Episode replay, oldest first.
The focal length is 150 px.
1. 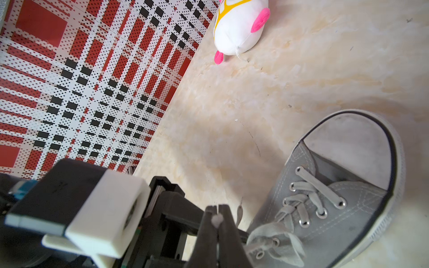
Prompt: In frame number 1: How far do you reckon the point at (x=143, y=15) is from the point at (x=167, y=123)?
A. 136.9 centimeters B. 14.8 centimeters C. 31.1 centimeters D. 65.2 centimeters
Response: C

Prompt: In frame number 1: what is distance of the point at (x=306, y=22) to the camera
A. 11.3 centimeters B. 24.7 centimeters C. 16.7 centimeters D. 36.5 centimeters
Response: B

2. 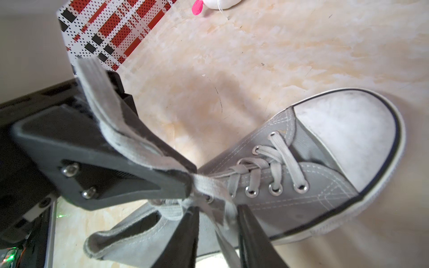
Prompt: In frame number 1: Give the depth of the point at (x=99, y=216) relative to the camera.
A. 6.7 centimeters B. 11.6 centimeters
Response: A

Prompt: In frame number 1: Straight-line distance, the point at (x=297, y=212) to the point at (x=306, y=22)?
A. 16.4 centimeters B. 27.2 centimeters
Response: B

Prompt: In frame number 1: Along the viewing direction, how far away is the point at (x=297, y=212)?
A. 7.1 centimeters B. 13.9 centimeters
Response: B

